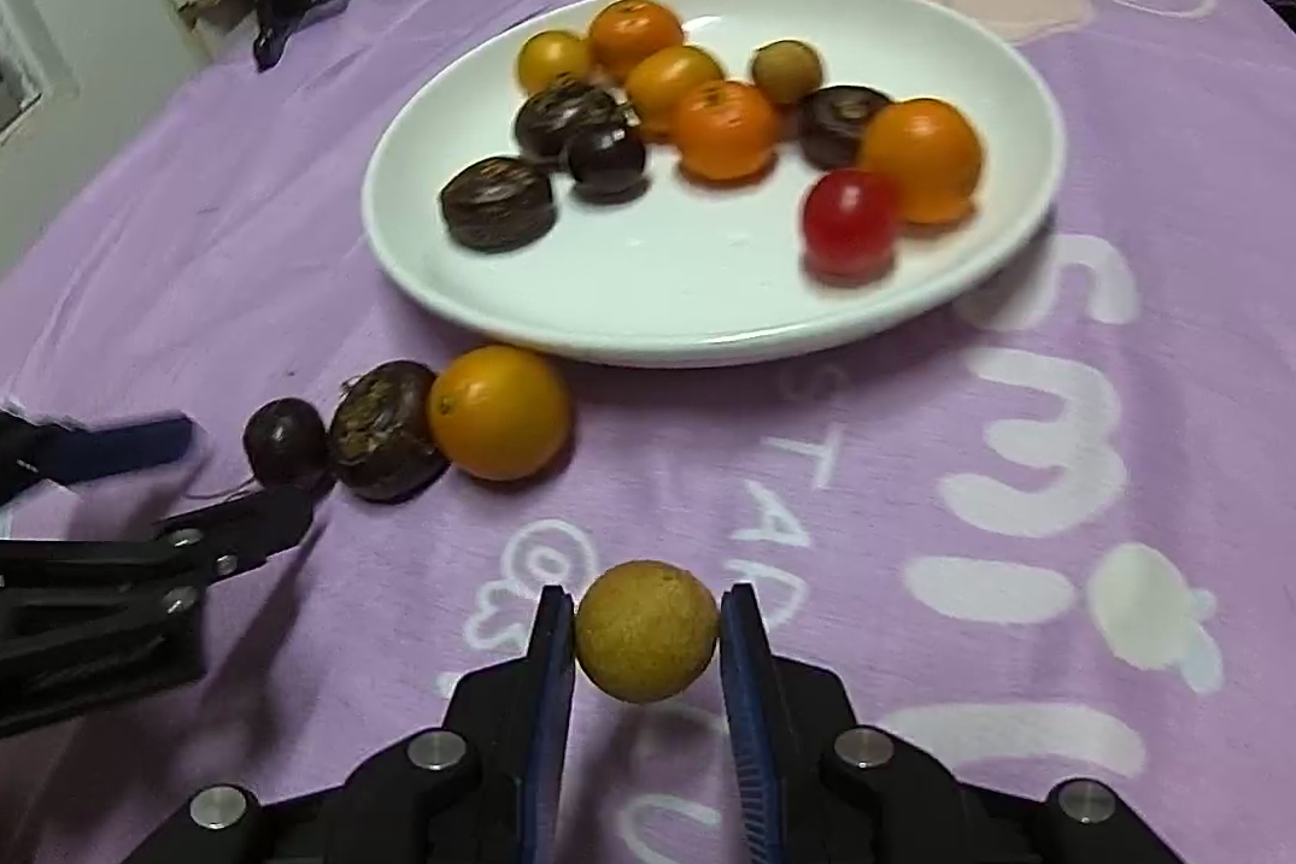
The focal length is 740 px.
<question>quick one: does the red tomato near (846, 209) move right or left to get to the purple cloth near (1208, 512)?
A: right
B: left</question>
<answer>A</answer>
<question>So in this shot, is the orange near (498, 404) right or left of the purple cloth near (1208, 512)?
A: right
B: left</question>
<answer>B</answer>
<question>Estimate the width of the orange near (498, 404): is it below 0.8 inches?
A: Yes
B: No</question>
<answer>B</answer>
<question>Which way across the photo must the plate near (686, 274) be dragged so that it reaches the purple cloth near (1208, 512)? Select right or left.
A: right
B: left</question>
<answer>A</answer>
